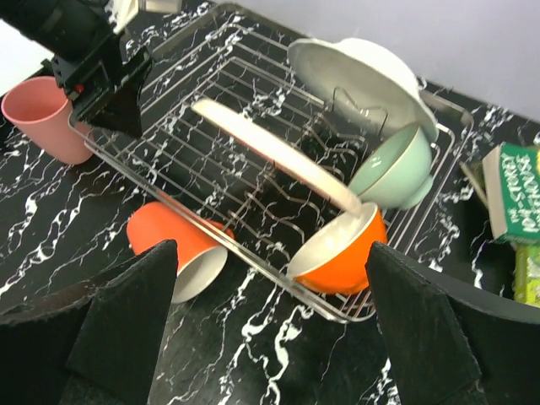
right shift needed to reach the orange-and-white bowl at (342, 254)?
yep
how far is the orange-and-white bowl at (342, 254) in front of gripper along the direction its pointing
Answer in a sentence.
It's 7.5 centimetres.
